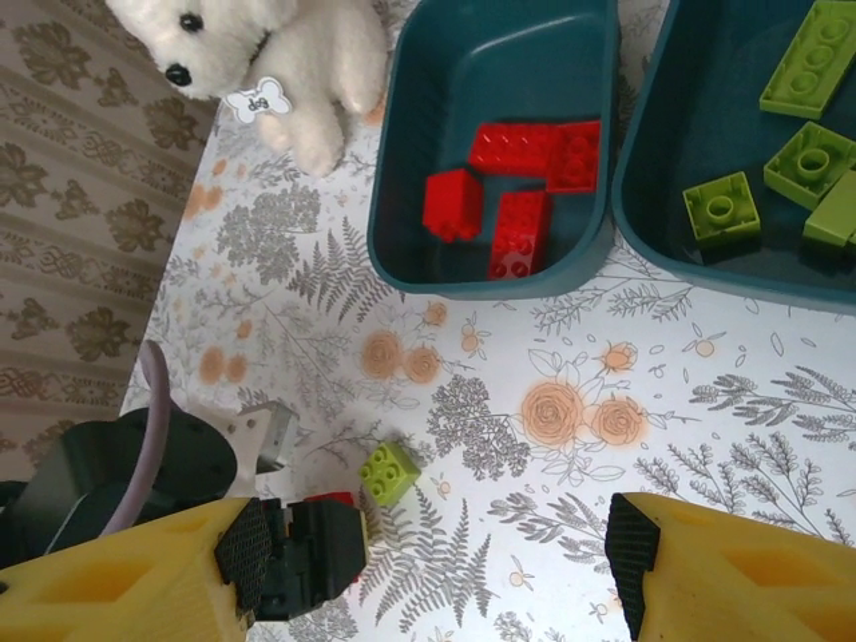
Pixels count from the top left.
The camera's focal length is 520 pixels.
Which vertical edge of the frame is not the closest one to the stray green brick located at [819, 154], left or right?
[a] left [b] right
a

If this photo were rotated a quarter turn clockwise, which part would the stray green brick located at [819, 154] end up in, top or bottom?
[a] bottom [b] top
a

Seen from the camera, would moving rightward make the gripper's sideways miss of the green lego located at [720, 206] worse?
[a] no [b] yes
a

